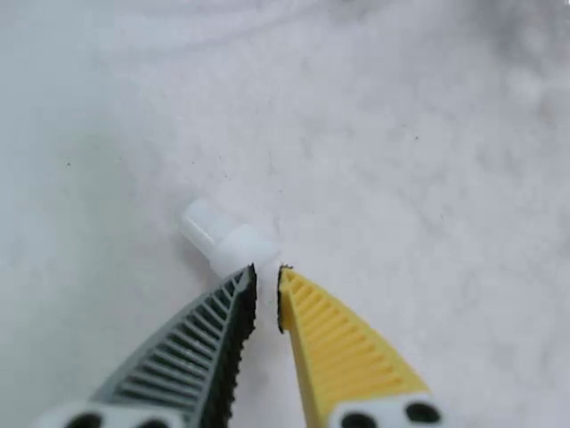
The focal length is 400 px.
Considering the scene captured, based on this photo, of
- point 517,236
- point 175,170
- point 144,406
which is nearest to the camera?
point 144,406

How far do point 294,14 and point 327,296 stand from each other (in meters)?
0.13

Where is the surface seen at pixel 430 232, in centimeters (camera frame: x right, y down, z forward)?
(5.5, 0.6, 15.2)

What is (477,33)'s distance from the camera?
0.523 ft

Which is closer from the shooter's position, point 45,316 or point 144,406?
point 144,406

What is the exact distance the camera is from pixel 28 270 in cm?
18.8

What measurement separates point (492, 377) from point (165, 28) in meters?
0.20

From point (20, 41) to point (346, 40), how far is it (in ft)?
0.57

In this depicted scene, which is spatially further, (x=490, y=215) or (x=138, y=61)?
(x=138, y=61)

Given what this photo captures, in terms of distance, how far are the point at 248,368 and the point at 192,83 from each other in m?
0.13

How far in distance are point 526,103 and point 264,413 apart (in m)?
0.15

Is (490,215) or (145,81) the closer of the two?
(490,215)

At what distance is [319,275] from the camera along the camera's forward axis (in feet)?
0.52

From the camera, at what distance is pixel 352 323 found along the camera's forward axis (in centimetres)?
10.6

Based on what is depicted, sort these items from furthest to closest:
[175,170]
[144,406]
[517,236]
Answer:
[175,170] → [517,236] → [144,406]

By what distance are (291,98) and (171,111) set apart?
0.06 m

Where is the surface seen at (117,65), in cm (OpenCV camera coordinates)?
(-8.2, -7.3, 19.6)

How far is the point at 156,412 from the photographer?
73 mm

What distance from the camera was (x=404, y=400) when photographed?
77mm

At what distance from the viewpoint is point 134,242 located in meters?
0.18

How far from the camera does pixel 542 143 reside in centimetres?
14.8

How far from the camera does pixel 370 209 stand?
15.8 centimetres

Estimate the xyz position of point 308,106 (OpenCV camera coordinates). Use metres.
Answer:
(0.010, -0.046, 0.171)
